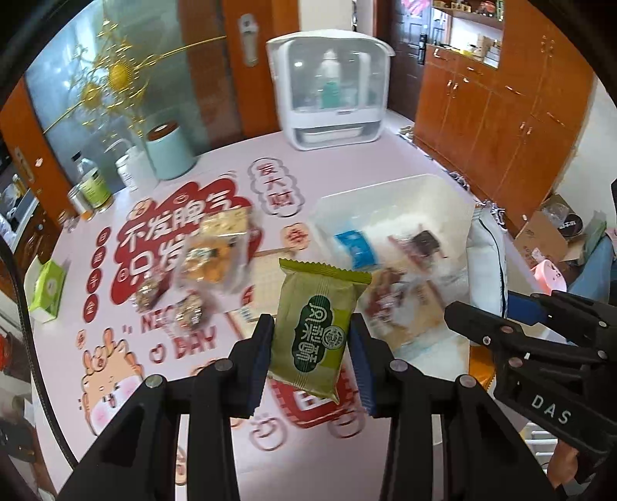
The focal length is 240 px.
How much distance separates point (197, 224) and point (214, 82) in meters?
0.414

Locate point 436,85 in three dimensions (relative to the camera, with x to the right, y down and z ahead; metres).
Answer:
(1.062, -1.435, 1.319)

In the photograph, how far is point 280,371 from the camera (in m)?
0.098

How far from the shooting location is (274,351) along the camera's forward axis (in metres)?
0.101

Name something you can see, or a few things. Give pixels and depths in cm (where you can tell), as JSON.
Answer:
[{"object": "white cabinet-like appliance", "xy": [331, 89], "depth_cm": 43.6}, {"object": "green snack packet", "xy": [318, 328], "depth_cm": 10.4}, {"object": "green tissue box", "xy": [48, 285]}, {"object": "bin", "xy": [385, 196], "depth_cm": 34.0}, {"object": "mint canister", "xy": [169, 150], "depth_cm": 45.2}]

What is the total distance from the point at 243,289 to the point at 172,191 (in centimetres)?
34.3

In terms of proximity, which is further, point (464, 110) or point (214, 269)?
point (464, 110)

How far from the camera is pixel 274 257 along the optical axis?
1.117ft

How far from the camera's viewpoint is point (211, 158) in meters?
0.552

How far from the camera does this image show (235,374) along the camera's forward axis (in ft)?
0.241

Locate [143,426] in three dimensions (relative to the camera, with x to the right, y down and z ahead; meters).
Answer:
(-0.046, 0.046, 0.042)

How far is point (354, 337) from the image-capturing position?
3.81 inches

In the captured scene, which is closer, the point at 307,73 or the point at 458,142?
the point at 307,73

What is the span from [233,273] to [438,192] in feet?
1.143

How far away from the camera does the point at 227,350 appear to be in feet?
0.919

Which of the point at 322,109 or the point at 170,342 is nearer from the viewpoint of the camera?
the point at 170,342

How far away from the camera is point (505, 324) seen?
88 millimetres

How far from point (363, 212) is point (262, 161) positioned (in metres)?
0.302
